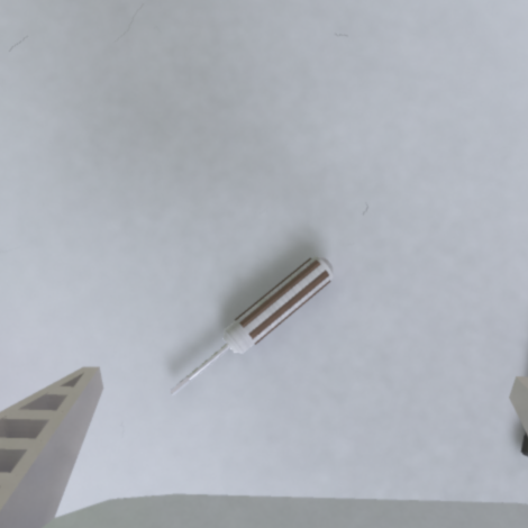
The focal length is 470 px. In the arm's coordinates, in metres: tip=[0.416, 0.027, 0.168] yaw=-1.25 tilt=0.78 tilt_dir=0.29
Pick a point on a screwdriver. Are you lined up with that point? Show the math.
Screwdriver: at (270, 311)
Where the gripper would land if lowered straight down: (281, 400)
Offset right in the image ≈ -0.006 m
Offset up in the image ≈ 0.039 m
Image right, in the arm's axes = (cos(yaw), sin(yaw)) = (cos(-1.25), sin(-1.25)) = (0.315, -0.949)
Image up, in the arm's axes = (-sin(yaw), cos(yaw)) = (0.949, 0.315)
Move = offset right × image right + offset up × image up = -0.006 × (0.315, -0.949) + 0.039 × (0.949, 0.315) = (0.035, 0.018) m
Target = tip + move = (0.416, 0.027) + (0.035, 0.018) = (0.451, 0.045) m
Length of the move = √(0.035² + 0.018²) = 0.039 m
Lined up (within 0.02 m)? 0.039 ≥ 0.02, so no
